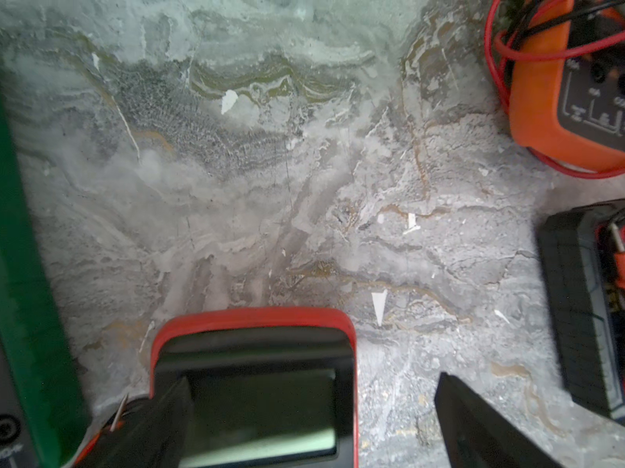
Measured sideways from the fingers, the position of the dark multimeter at (16,413) is 0.110 m left.
In the gripper frame, the vertical correction needed to align with the dark multimeter at (16,413) is 0.009 m down.
